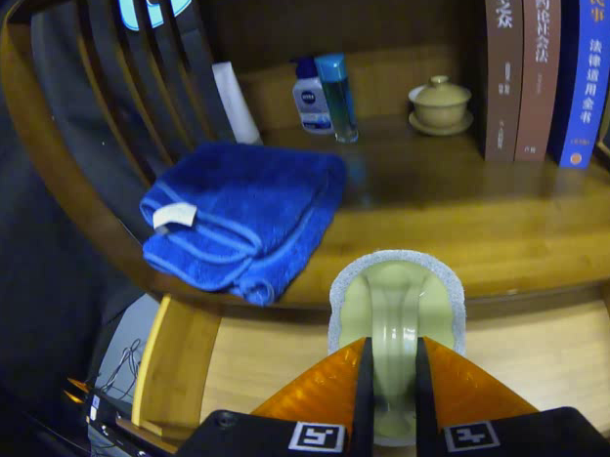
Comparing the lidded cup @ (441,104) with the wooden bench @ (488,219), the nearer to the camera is the wooden bench.
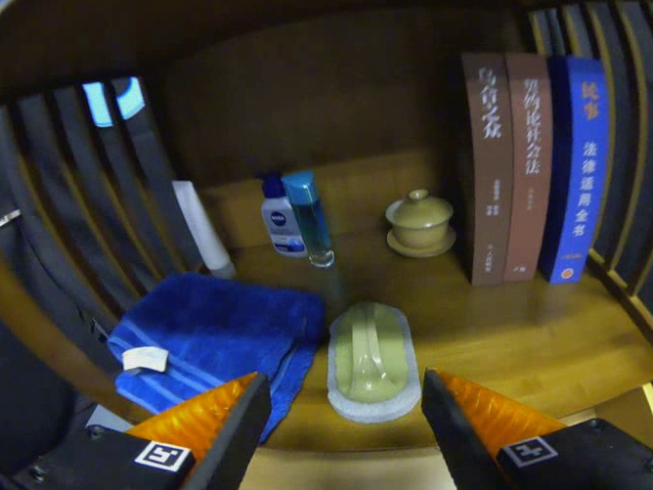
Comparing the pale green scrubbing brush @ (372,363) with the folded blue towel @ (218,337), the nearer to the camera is the pale green scrubbing brush.
